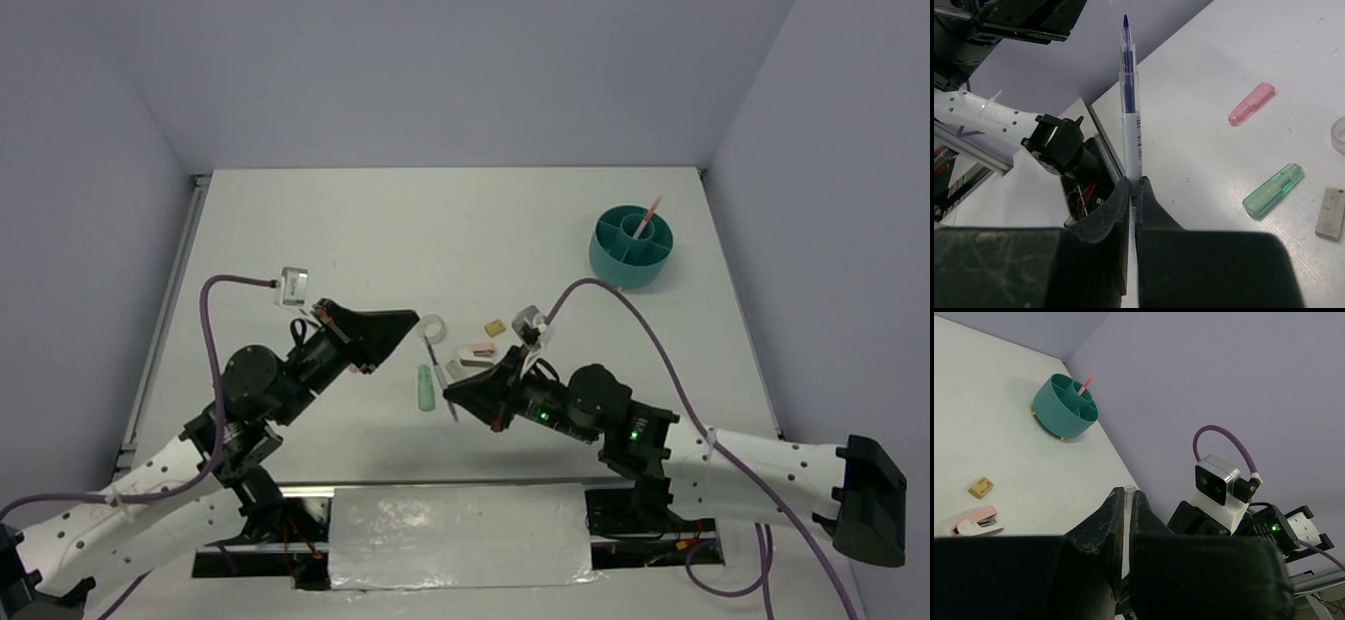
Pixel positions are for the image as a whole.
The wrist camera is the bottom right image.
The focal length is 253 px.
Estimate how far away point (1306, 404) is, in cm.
63.0
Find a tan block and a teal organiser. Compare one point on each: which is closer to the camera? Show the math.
Tan block: at (980, 486), depth ≈ 39.6 cm
Teal organiser: at (1066, 408), depth ≈ 55.7 cm
Compare the depths: 39.6 < 55.7
Closer: tan block
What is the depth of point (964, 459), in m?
0.413
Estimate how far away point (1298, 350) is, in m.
0.622
